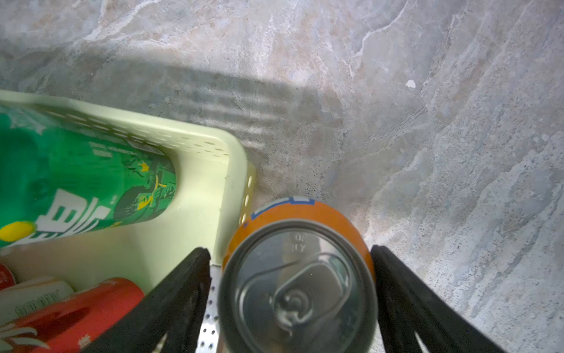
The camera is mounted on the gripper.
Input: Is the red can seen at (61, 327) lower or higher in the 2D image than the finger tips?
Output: In the 2D image, the red can seen at (61, 327) appears lower than the finger tips.
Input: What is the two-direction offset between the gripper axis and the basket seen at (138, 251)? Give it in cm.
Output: To line the gripper up with the basket seen at (138, 251) in its own frame, it should move 13.5 centimetres to the left and 5.1 centimetres down.
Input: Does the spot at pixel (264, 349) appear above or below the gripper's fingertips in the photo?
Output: The spot at pixel (264, 349) appears below the gripper's fingertips in the photo.
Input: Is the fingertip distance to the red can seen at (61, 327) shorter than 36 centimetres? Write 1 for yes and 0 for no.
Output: 1
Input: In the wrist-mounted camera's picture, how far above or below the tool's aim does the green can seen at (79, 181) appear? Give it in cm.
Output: In the gripper frame, the vertical correction needed to align with the green can seen at (79, 181) is 3.7 centimetres up.
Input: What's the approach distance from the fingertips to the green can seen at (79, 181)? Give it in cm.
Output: For the fingertips to be even with the green can seen at (79, 181), the arm must advance 3.0 centimetres.
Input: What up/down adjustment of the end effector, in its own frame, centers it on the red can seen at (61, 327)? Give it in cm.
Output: The gripper's vertical error to the red can seen at (61, 327), expressed in its own frame, is 4.8 centimetres down.
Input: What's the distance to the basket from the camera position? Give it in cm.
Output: The depth of the basket is 17.9 centimetres.
